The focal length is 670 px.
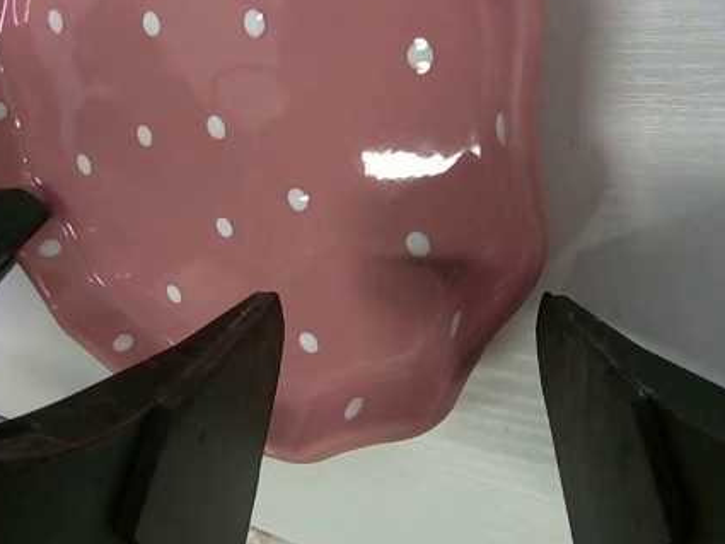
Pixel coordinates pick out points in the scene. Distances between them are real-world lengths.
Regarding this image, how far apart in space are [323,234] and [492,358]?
0.054 m

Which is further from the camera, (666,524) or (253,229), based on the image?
(253,229)

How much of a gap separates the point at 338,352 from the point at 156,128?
0.081 meters

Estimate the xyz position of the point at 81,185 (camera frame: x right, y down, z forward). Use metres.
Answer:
(-0.090, -0.028, 0.220)

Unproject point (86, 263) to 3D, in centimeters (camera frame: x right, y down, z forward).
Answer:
(-9.3, -0.3, 23.3)

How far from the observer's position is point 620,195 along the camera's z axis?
0.444ft

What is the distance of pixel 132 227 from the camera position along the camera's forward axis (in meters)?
0.215

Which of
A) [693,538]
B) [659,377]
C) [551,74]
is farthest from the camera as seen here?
[551,74]

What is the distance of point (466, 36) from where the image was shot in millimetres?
131

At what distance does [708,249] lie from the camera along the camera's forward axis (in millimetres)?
130

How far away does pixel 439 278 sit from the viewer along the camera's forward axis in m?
0.158

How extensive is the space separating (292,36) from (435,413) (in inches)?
3.77

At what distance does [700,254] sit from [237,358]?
92 mm

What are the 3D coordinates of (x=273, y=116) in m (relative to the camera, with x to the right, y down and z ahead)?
(-0.022, -0.039, 0.166)

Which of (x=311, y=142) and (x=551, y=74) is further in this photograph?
(x=311, y=142)

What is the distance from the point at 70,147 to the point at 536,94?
0.153 meters

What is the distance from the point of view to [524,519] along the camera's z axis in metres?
0.190

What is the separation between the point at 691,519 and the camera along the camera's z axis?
0.067m

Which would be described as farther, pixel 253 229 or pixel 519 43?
pixel 253 229

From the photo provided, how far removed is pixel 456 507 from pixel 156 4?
0.165m

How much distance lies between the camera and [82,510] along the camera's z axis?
6.6 cm

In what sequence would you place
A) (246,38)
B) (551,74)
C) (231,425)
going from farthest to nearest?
1. (246,38)
2. (551,74)
3. (231,425)

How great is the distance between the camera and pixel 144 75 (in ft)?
0.608
